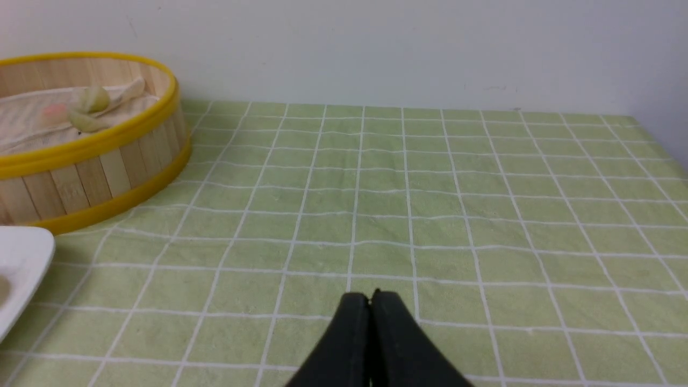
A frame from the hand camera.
### Next, the distance between the surface at (385, 162) and the surface at (285, 61). Roughly is fine.
About 8 inches

### Compared with the surface at (647, 359), is the surface at (671, 51) closer to the camera? Reply YES or NO.
NO

### Depth to the surface at (43, 267), please. Roughly is fine.
About 13 inches

### I want the depth gap: how far behind the surface at (284, 206) is the surface at (375, 155)? Roughly is fine.
About 3 inches

### Distance between the surface at (375, 155) and the surface at (284, 206) please
Roughly is fine.
About 5 inches

### Roughly how far is the surface at (43, 267) from the surface at (647, 359) in the actual scene? Roughly is fine.
About 15 inches

### Report the depth value at the surface at (285, 61). Roughly is fine.
About 23 inches

